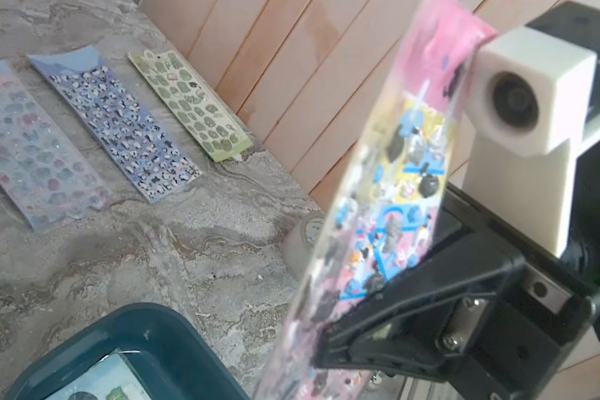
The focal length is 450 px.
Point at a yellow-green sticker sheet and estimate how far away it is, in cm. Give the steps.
Position in the image: (166, 71)
Opposite edges: (151, 52), (238, 156)
Span in pixels = √((238 − 151)² + (156 − 52)²) = 136 px
True span ≈ 19.5 cm
Depth = focal length × true span ÷ span in pixels = 450 × 19.5 ÷ 136 = 64.5 cm
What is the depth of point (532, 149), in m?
0.148
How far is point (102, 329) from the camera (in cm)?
36.8
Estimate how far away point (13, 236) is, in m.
0.419
